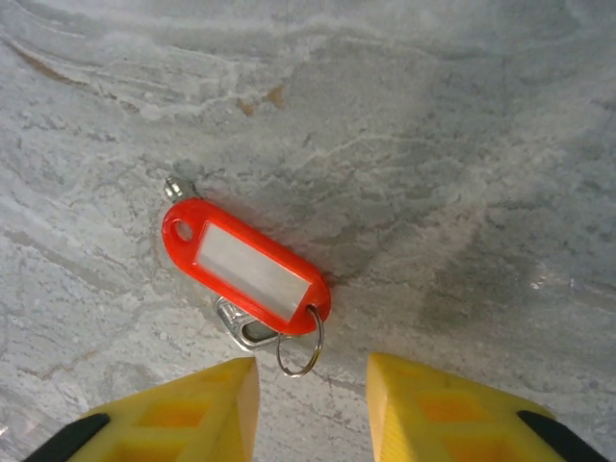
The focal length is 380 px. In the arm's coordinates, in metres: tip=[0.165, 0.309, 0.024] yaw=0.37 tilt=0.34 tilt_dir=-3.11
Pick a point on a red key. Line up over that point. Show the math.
Red key: pixel (245, 269)
Where the gripper would land: (324, 350)
Offset right in the image ~ -0.020 m
Offset up in the image ~ 0.024 m
Image right, in the arm's axes = (cos(yaw), sin(yaw)) = (cos(0.37), sin(0.37)) = (0.932, 0.362)
Image up, in the arm's axes = (-sin(yaw), cos(yaw)) = (-0.362, 0.932)
Move = offset right * image right + offset up * image up = -0.020 * (0.932, 0.362) + 0.024 * (-0.362, 0.932) = (-0.027, 0.015) m
Target = tip + move = (0.165, 0.309) + (-0.027, 0.015) = (0.138, 0.324) m
Distance to move = sqrt((-0.027)**2 + 0.015**2) = 0.031 m
Lined up to begin with (within 0.02 m)? 0.031 >= 0.02, so no
